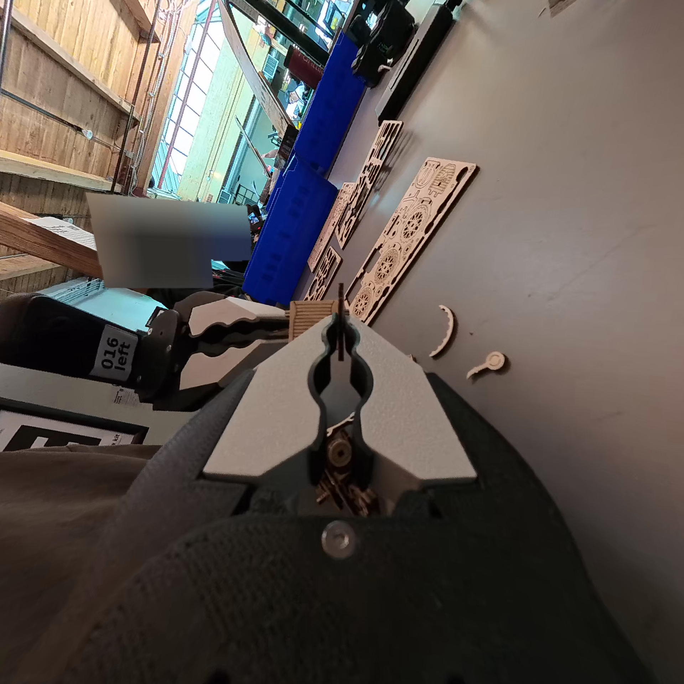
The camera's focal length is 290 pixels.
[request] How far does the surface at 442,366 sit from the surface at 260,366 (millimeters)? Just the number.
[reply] 113
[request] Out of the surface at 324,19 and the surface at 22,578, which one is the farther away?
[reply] surface at 324,19
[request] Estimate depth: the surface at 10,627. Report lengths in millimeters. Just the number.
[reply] 160
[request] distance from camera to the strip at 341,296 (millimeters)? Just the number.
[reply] 152
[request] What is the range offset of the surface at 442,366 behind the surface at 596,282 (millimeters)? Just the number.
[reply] 57
